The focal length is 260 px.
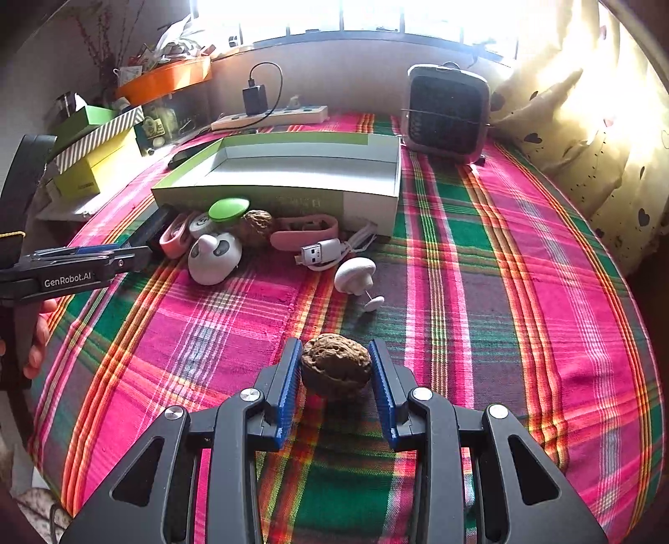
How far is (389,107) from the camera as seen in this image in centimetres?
49.5

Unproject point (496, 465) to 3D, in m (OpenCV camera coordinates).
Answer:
(0.042, 0.047, 0.042)

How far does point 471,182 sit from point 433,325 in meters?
0.214

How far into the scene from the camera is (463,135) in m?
0.258

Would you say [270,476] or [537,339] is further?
[537,339]

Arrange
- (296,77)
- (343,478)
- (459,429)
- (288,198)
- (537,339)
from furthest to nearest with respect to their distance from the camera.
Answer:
(296,77) > (288,198) > (537,339) > (343,478) > (459,429)

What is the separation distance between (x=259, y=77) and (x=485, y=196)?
24.44 inches

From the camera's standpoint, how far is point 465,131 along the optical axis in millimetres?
252

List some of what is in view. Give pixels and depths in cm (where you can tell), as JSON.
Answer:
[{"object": "white panda-faced gadget", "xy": [213, 253], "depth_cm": 15.9}, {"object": "USB cable", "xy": [322, 251]}, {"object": "green disc", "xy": [228, 209], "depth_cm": 17.3}, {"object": "small fan", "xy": [448, 113], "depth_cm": 24.8}, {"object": "box", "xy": [368, 214], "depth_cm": 17.8}, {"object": "brown walnut", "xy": [336, 368], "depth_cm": 9.7}]

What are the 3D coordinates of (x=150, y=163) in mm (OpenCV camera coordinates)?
(-386, -249, 404)

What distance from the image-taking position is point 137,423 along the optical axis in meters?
0.097

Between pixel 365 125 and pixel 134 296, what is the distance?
0.454 meters

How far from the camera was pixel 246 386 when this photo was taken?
119 mm

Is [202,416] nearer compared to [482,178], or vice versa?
[202,416]

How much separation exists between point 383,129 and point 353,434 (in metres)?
0.461

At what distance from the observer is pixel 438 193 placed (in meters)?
0.238

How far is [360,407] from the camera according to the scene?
4.35 inches

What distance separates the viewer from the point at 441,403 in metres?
0.069
